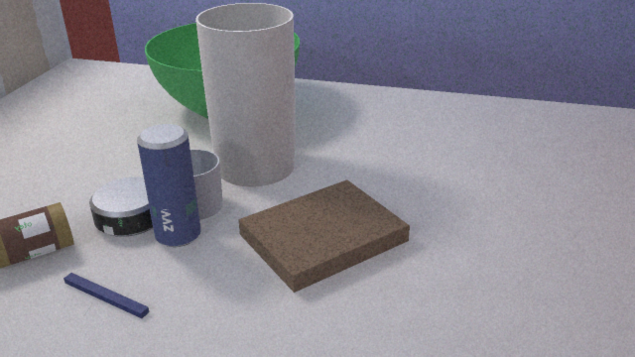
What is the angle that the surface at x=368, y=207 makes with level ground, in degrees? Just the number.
0
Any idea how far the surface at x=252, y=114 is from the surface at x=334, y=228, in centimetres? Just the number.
17.8
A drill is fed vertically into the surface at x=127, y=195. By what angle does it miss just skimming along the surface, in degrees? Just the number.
90
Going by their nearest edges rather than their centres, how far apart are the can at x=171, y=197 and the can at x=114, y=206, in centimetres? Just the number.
0.6
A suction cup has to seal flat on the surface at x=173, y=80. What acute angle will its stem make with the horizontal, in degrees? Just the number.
14
